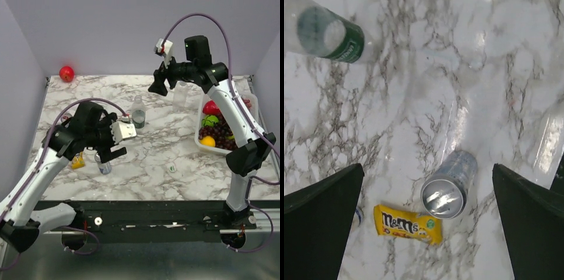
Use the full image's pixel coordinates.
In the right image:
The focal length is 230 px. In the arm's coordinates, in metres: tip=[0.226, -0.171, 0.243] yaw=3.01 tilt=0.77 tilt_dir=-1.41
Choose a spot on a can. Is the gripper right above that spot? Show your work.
Can: at (450, 185)
Where the gripper would land: (472, 131)
Error right in the image: about -0.006 m
Error up in the image: about -0.043 m
Image right, in the arm's axes = (cos(yaw), sin(yaw)) = (cos(3.01), sin(3.01)) = (-0.991, 0.131)
Image up, in the arm's axes = (-sin(yaw), cos(yaw)) = (-0.131, -0.991)
Move = error right * image right + error up * image up = -0.006 * (-0.991, 0.131) + (-0.043) * (-0.131, -0.991) = (0.012, 0.042) m
Goal = tip + move = (0.226, -0.171) + (0.012, 0.042) = (0.238, -0.129) m
Length of the move = sqrt(0.012^2 + 0.042^2) = 0.044 m
Lined up (within 0.02 m)? 0.044 >= 0.02, so no
